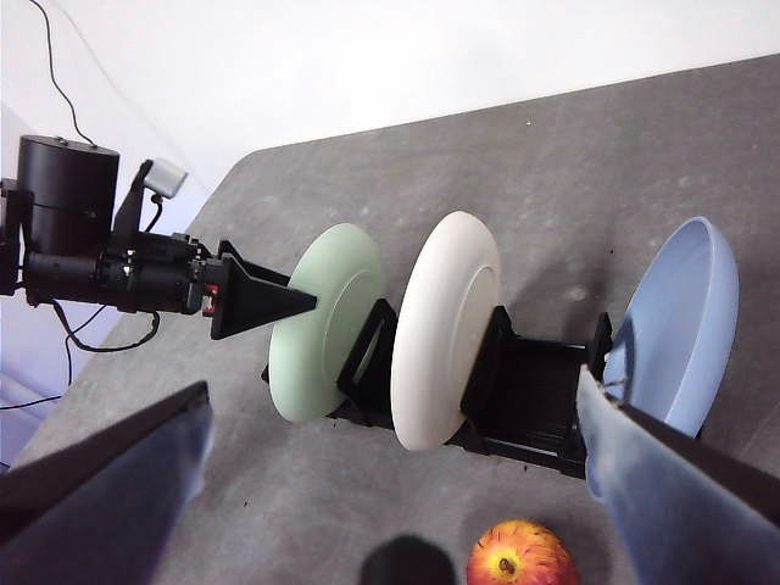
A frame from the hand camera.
The distance separating the rack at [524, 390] from the fingertips is 39.7 cm.
For the fingertips to be even with the green plate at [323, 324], the arm must advance 31.3 cm.
Aligning the TCP with the green plate requires a shift to the left.
The distance from the fingertips to the apple is 28.8 cm.
